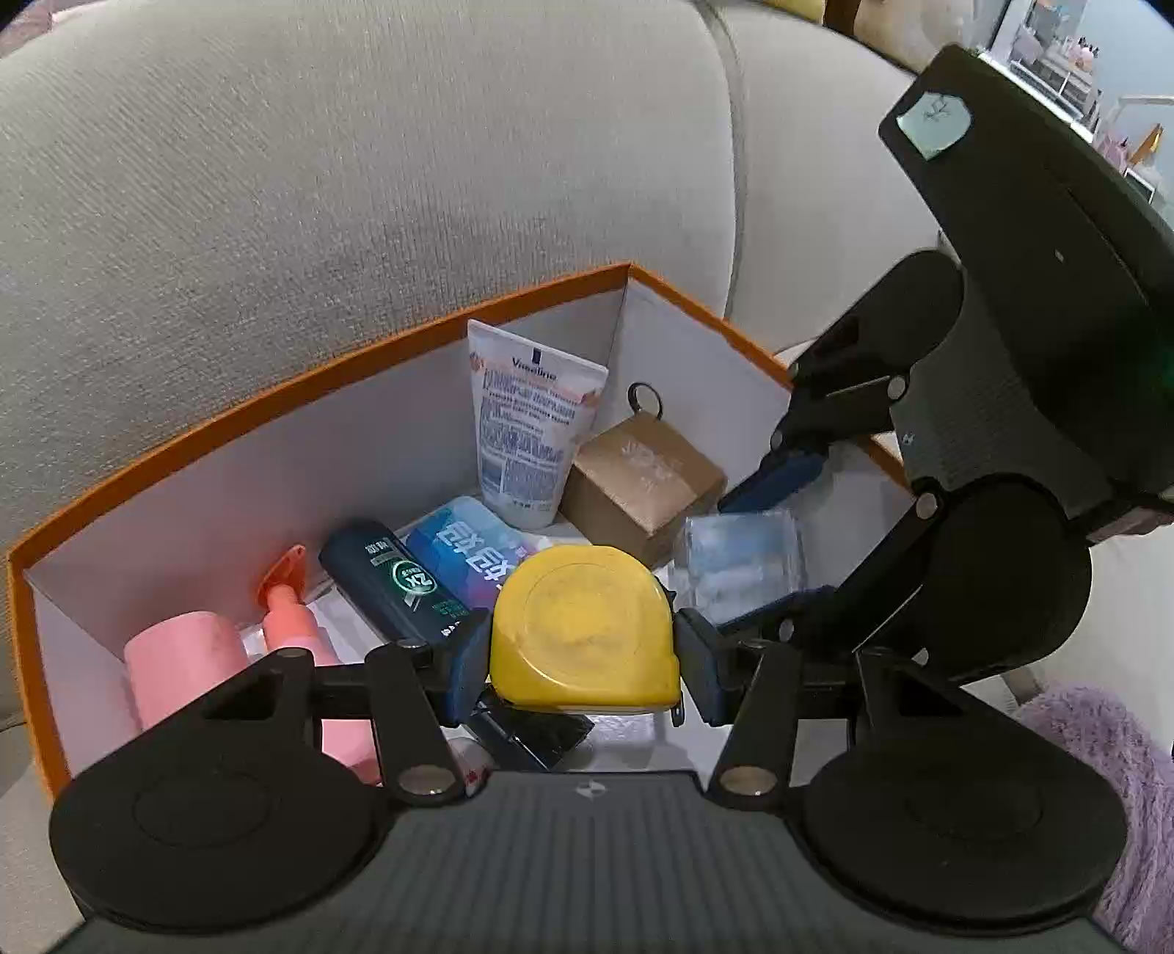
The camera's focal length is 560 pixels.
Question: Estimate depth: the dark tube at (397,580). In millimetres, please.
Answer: Approx. 214 millimetres.

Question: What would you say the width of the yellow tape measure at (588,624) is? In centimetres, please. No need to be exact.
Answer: Approx. 4 centimetres.

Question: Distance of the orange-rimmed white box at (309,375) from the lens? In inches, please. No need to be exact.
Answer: Approx. 7 inches.

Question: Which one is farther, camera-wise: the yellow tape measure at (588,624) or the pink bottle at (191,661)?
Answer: The pink bottle.

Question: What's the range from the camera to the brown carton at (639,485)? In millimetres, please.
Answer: Approx. 246 millimetres.

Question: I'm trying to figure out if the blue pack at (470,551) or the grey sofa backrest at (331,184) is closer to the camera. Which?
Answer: The grey sofa backrest.

